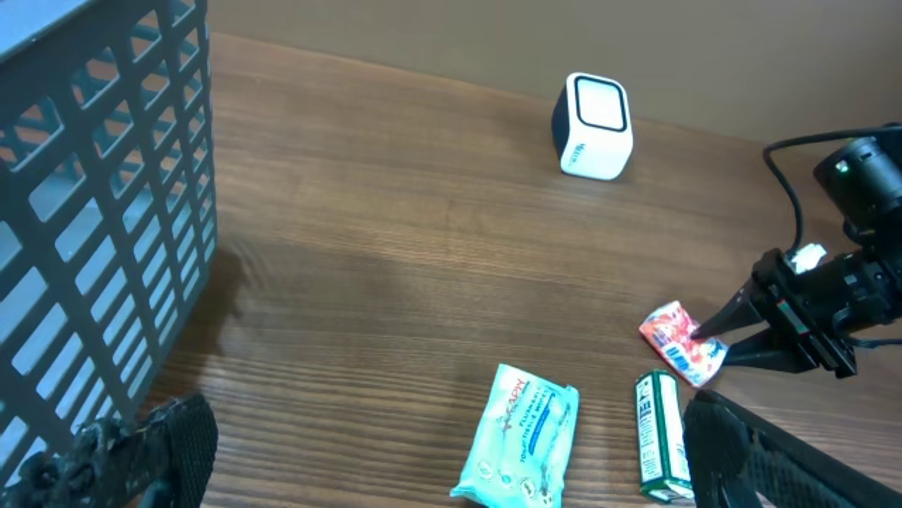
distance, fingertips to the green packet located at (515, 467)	24.8 centimeters.
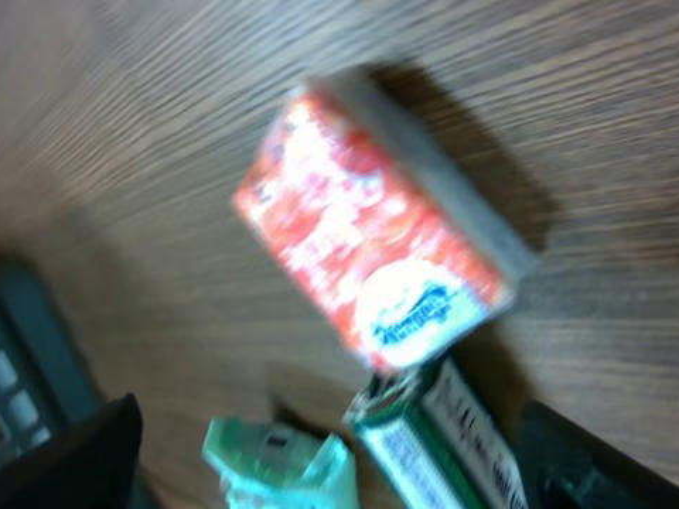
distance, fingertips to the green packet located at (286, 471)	11.2 centimeters.
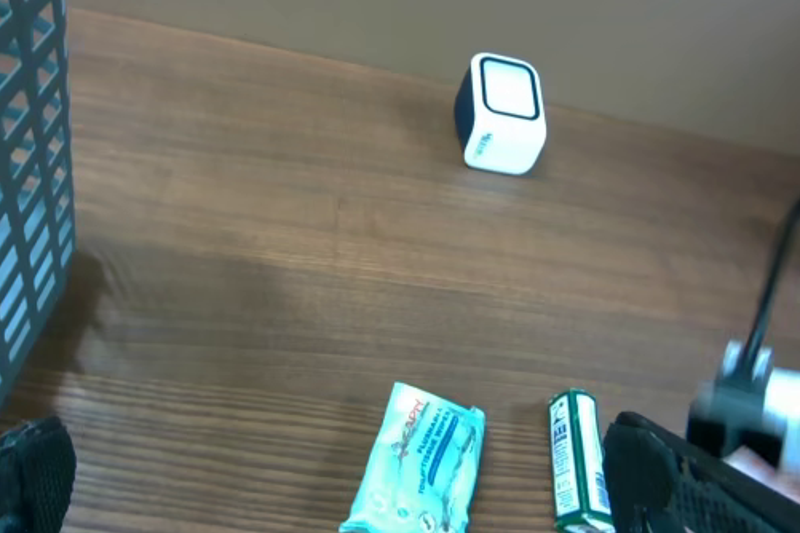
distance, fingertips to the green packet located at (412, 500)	24.7 centimeters.
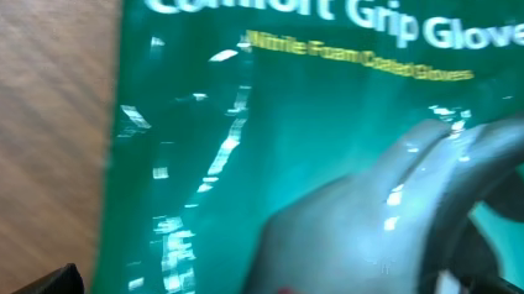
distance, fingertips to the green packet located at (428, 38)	11.0 centimeters.
